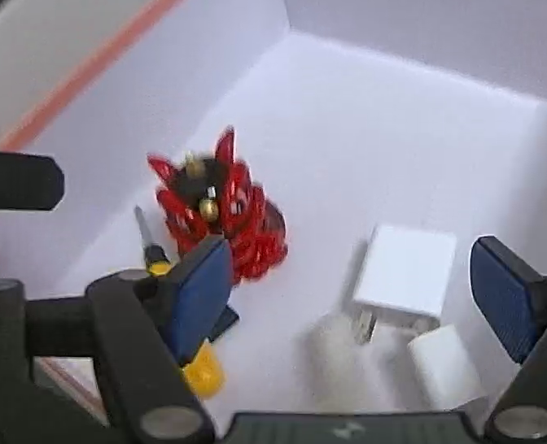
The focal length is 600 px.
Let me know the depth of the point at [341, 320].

~35.2 cm

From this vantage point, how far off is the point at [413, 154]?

~41.0 cm

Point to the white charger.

[406, 277]

